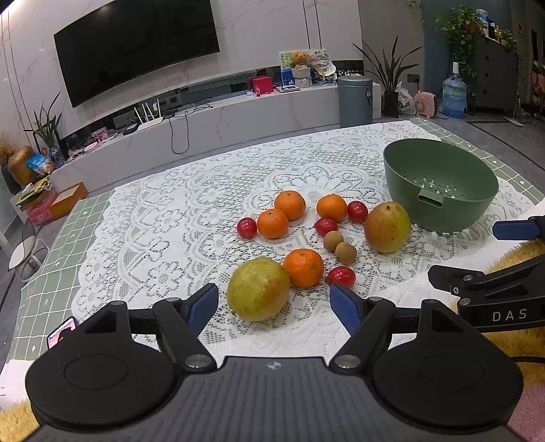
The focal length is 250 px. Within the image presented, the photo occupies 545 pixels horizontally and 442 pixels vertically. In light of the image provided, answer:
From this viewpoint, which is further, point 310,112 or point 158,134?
point 310,112

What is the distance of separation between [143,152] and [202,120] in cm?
49.2

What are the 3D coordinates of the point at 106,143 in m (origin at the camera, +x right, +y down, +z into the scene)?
(-1.264, -0.636, 1.551)

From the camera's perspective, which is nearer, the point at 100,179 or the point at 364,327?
the point at 364,327

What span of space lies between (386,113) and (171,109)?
5.886 feet

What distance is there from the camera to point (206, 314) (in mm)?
119

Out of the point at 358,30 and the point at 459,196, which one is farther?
the point at 358,30

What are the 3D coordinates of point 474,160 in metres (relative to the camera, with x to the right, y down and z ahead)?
(0.350, -0.116, 0.330)

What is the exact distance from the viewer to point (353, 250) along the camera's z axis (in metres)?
0.304

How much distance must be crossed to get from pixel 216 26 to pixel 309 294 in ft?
6.412

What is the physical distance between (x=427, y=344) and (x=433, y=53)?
2.950 m

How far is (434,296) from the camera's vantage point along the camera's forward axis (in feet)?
0.826

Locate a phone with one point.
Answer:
(61, 332)

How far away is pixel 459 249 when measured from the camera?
295 mm

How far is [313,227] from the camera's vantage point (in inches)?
14.78

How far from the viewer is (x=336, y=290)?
134mm

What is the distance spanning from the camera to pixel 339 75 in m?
1.773

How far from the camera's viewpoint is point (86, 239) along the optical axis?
0.444 m
